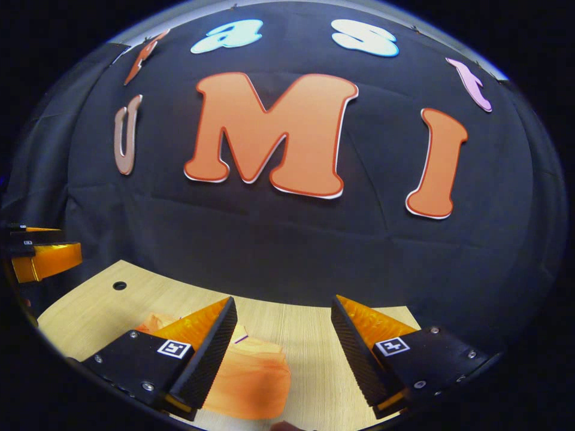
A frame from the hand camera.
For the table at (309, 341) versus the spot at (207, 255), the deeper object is the spot at (207, 255).
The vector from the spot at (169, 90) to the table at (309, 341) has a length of 79.2 cm.
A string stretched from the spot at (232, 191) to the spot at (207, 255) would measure 21.0 cm.
